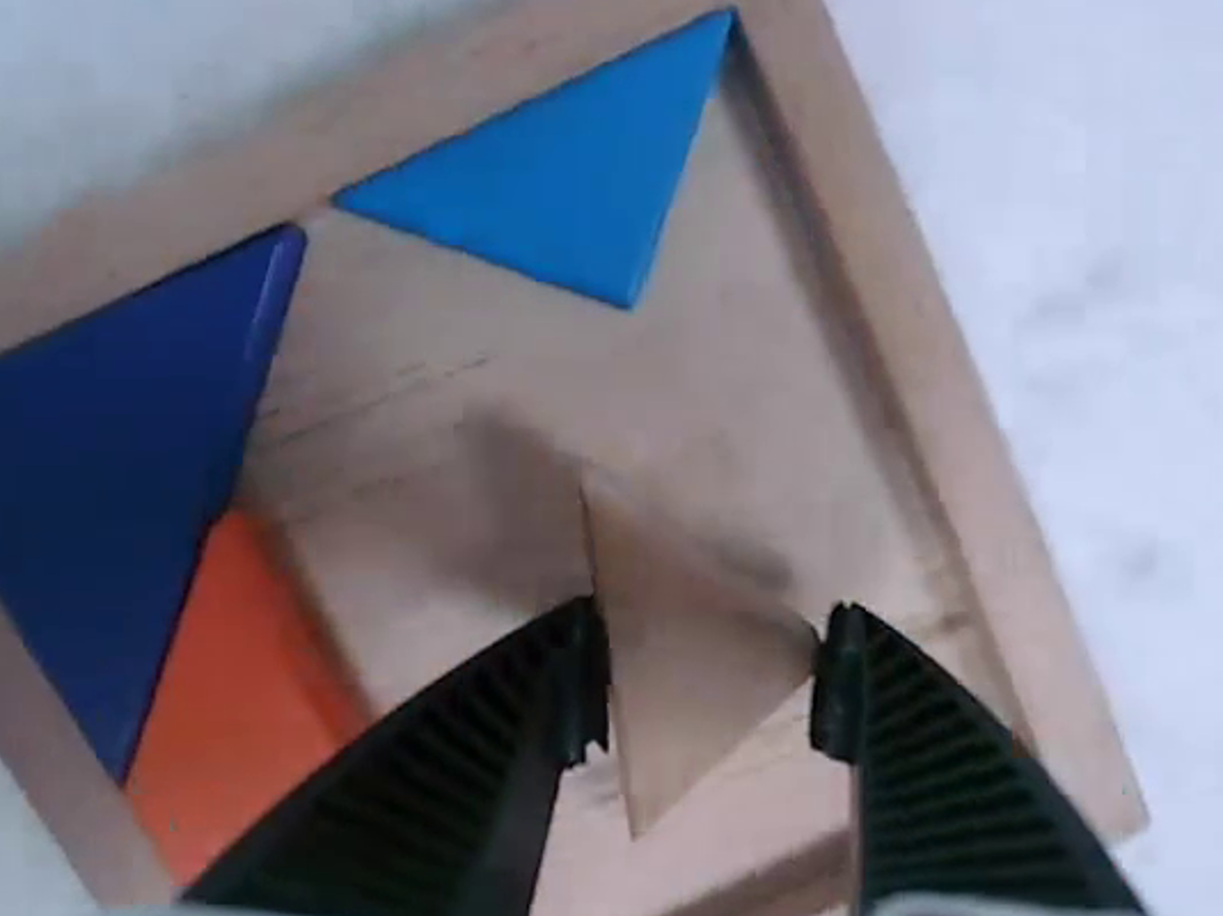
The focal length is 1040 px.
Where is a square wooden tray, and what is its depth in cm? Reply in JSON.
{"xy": [944, 420], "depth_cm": 14.3}
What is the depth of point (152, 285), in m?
0.12
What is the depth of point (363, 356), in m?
0.13
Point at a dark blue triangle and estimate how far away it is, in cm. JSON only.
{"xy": [97, 468], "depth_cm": 12.4}
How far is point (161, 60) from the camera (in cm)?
12.7
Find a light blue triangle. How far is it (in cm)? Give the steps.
Location: (566, 168)
Endpoints: (530, 102), (629, 308)
Apparent size = sqrt((629 - 530)^2 + (308 - 102)^2) = 229 px
Physical size ≈ 2.8 cm
Distance = focal length * physical size / apparent size = 1040 * 2.8 / 229 = 12.7 cm
